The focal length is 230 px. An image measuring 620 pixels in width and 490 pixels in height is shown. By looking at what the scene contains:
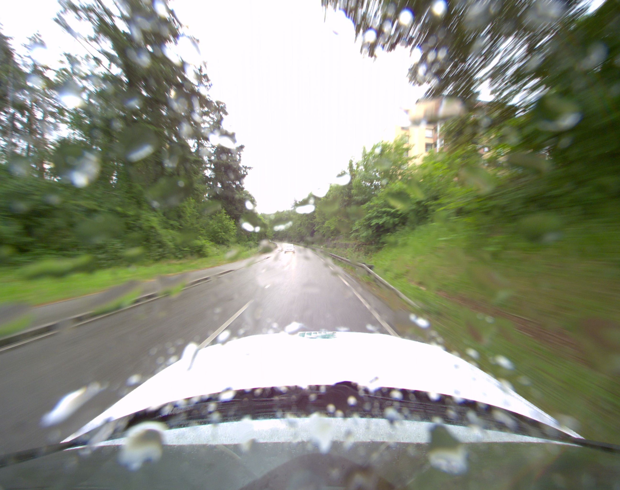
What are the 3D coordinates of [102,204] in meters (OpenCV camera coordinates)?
(-14.14, -2.60, 15.47)

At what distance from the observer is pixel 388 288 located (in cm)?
682

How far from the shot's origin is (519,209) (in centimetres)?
629

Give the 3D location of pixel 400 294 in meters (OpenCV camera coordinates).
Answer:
(2.18, 1.26, 5.88)

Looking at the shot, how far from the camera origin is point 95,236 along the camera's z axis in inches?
536

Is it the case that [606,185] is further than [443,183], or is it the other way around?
[443,183]

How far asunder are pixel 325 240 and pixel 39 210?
38.8 metres

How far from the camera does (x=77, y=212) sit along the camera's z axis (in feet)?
50.5

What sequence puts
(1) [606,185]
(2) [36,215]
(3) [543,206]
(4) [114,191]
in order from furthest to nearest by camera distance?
(4) [114,191], (2) [36,215], (3) [543,206], (1) [606,185]

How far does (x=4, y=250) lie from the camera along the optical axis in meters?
10.2

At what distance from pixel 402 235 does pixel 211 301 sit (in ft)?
35.4

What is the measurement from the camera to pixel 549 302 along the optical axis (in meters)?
4.22

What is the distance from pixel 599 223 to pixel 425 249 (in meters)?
5.15

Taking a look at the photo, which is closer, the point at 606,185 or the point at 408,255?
the point at 606,185

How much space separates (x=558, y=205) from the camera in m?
5.54

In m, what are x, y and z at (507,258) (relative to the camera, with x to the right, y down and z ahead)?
(4.82, 0.37, 5.77)

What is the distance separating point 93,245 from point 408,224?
18.2m

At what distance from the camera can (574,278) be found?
4.23 meters

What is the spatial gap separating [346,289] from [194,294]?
505 centimetres

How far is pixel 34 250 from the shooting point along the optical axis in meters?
11.4

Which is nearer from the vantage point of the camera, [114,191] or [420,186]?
[420,186]

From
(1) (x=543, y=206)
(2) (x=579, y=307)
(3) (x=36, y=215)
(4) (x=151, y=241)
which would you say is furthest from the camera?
(4) (x=151, y=241)

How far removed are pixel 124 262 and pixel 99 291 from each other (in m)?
9.20
